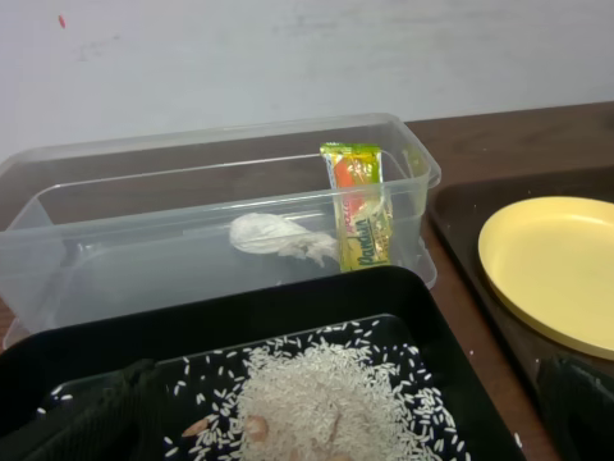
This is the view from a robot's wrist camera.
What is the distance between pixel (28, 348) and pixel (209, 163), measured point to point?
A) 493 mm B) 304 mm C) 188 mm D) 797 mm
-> C) 188 mm
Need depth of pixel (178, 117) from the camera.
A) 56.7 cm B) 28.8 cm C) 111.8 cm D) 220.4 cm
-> A) 56.7 cm
